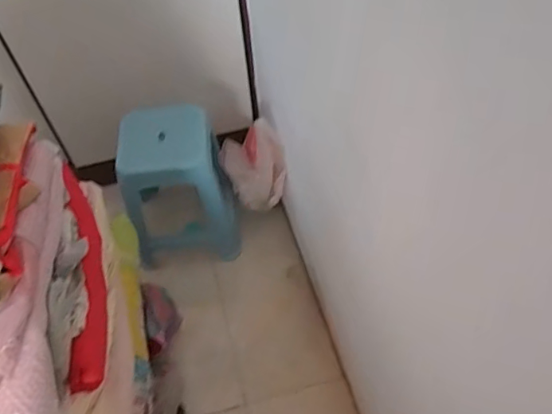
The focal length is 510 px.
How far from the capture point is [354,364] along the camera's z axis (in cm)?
152.8

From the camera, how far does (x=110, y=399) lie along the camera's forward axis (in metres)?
1.03

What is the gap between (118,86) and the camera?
2094 millimetres

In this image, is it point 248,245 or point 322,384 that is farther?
point 248,245

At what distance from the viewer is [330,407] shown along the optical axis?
4.857 feet

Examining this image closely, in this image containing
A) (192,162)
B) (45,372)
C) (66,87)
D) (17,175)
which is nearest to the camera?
(45,372)

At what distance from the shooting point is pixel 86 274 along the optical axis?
104.3cm

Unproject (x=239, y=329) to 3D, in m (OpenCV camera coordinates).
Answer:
(-0.127, 0.421, 1.746)

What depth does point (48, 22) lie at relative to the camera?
1.71 meters

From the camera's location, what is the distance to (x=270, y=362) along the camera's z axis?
161.7 centimetres

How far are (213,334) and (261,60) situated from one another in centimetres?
97.1

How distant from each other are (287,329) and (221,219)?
0.44 meters

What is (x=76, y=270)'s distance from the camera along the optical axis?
1.01m

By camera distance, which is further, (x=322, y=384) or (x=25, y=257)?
(x=322, y=384)

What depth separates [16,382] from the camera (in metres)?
0.81

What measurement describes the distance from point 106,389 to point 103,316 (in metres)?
0.15

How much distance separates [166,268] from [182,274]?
0.06 meters

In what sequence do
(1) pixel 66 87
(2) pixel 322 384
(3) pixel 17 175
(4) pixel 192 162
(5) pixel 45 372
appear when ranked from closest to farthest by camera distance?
(5) pixel 45 372
(3) pixel 17 175
(2) pixel 322 384
(4) pixel 192 162
(1) pixel 66 87

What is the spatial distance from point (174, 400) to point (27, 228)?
0.79 m

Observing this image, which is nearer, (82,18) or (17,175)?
(17,175)

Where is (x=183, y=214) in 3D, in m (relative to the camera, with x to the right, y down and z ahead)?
(-0.326, 0.027, 1.786)

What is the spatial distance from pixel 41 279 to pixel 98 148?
1302 millimetres

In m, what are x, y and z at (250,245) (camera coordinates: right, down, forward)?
(-0.094, 0.141, 1.846)
